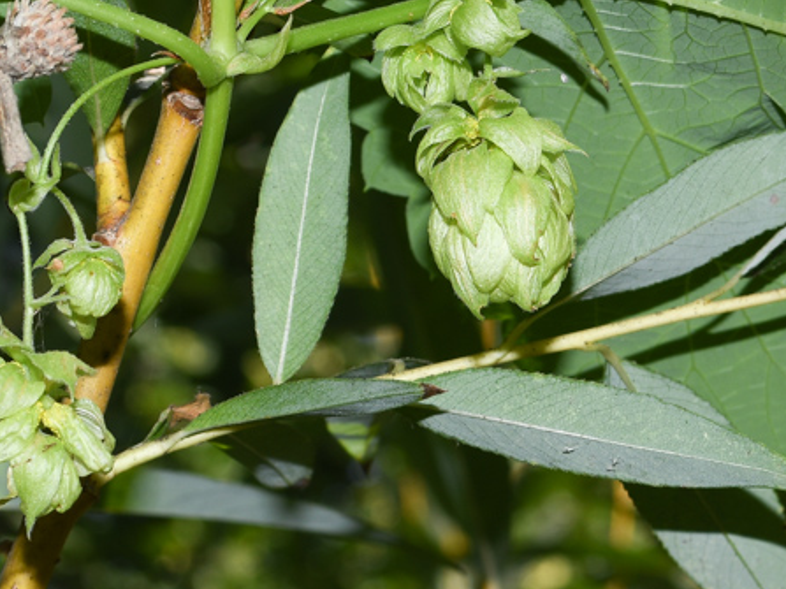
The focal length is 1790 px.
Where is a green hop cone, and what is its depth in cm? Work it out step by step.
Location: (496, 201)
Edges: (479, 81), (521, 308)
Size in pixels = sqrt((521 - 479)^2 + (308 - 81)^2) = 231 px
Physical size ≈ 2.7 cm
Depth = focal length * physical size / size in pixels = 1790 * 2.7 / 231 = 20.9 cm
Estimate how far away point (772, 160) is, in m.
0.240
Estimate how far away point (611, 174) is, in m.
0.254
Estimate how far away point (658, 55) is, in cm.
24.5
